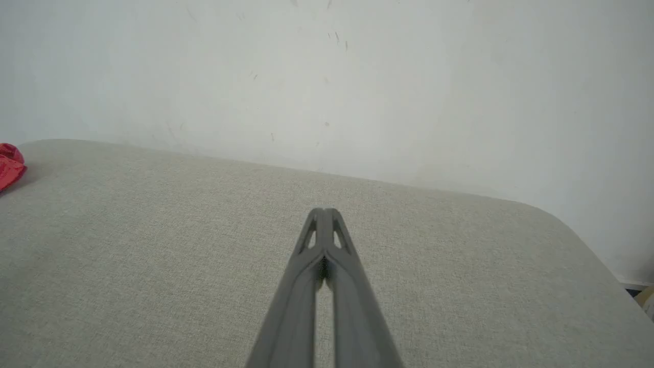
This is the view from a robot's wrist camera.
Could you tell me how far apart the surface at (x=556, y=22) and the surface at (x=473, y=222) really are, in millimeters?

341

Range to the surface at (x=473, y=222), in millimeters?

356

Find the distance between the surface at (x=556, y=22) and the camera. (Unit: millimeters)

368

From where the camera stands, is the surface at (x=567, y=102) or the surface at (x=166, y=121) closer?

surface at (x=567, y=102)

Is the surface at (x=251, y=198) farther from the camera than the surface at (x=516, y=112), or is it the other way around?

surface at (x=516, y=112)

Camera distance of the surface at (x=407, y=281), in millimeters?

261

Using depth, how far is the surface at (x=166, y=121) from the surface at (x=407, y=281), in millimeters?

652

